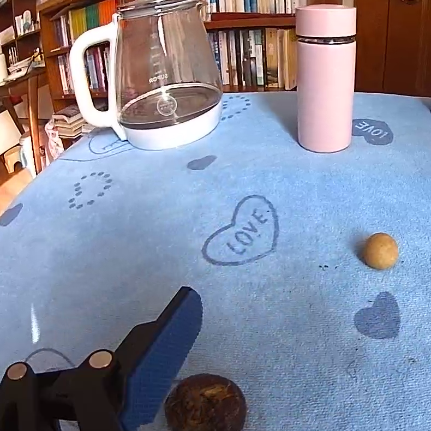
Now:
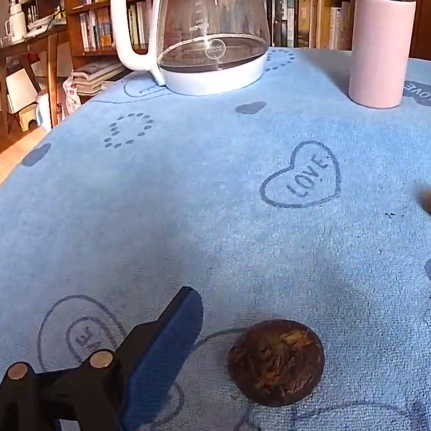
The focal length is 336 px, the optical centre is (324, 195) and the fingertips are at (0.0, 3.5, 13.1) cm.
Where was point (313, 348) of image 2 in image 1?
[232, 401]
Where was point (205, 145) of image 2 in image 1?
[156, 205]
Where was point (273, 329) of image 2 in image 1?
[197, 383]
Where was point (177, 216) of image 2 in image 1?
[130, 276]
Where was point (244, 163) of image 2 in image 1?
[189, 222]
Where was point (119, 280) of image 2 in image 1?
[81, 336]
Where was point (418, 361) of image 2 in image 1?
[339, 411]
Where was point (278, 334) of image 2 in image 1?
[200, 389]
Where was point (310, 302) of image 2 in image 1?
[240, 356]
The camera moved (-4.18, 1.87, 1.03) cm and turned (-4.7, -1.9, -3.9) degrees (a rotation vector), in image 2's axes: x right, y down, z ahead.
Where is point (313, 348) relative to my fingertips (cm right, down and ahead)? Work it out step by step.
Same point in image 1: (232, 401)
Lens distortion: too large to triangulate
Depth ≈ 13.7 cm
Right of the camera ≈ -0.5 cm
Down from the camera ≈ 6.7 cm
From the fingertips = (right, down, depth) - fingertips = (-0.5, 6.7, 13.7) - (0.0, 3.5, 13.1) = (-0.5, 3.2, 0.6) cm
Would the fingertips close on that exact spot? no
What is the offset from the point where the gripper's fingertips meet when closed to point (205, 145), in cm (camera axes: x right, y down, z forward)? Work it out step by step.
Same point in image 1: (156, 205)
Lens distortion: too large to triangulate
Depth ≈ 28.0 cm
Right of the camera ≈ -10.4 cm
Down from the camera ≈ -4.4 cm
From the fingertips = (right, down, depth) - fingertips = (-10.4, -4.4, 28.0) - (0.0, 3.5, 13.1) = (-10.4, -7.9, 14.9) cm
Would the fingertips close on that exact spot? no
